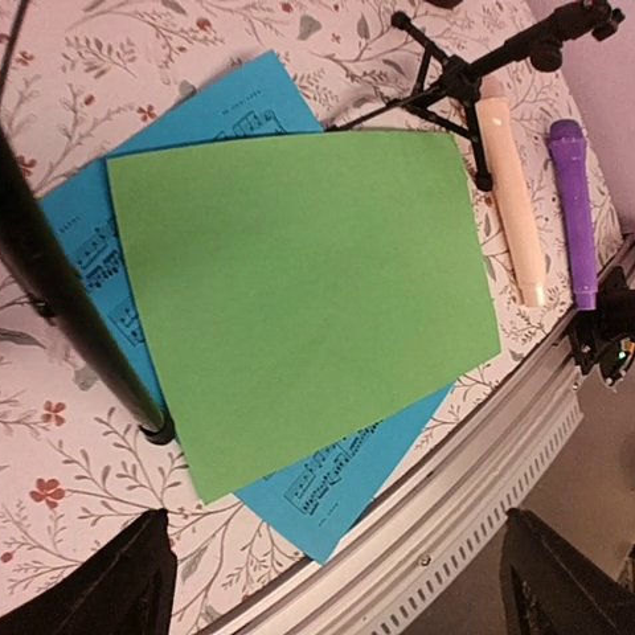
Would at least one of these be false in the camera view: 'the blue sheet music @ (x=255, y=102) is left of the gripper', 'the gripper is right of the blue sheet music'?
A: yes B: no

B: no

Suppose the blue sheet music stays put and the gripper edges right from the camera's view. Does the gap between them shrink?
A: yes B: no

B: no

